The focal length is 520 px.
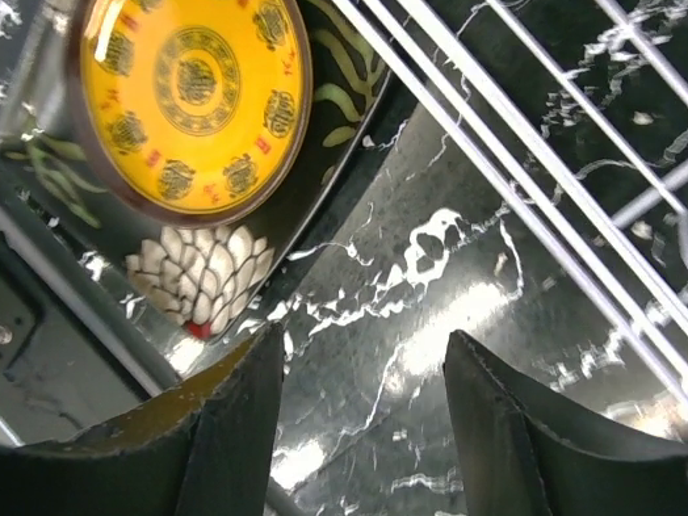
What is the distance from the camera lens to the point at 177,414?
85 millimetres

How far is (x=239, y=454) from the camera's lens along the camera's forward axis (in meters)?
0.099

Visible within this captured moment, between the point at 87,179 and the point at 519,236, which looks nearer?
the point at 519,236

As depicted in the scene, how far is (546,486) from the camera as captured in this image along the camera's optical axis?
0.063m

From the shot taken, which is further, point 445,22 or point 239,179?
point 239,179

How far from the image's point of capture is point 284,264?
29.5 centimetres

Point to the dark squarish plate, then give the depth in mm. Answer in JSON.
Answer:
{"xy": [204, 275], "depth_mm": 295}

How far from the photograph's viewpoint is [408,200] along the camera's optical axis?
10.31 inches

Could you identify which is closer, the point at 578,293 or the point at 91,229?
the point at 578,293

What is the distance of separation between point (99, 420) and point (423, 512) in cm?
23.7

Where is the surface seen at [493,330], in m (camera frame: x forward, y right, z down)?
(0.258, 0.076, 0.037)

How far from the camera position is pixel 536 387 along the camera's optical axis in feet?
0.311

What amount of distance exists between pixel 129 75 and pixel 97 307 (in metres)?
0.159

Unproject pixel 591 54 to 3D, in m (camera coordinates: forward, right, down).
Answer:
(0.220, 0.108, -0.089)

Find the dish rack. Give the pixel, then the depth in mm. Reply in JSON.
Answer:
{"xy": [570, 147], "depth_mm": 230}

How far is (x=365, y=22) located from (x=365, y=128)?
0.171 ft

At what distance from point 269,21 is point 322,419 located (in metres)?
0.218

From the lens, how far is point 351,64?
0.791 ft

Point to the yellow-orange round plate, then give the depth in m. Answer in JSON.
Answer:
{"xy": [198, 82], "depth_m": 0.277}

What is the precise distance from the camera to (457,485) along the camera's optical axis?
0.281 meters
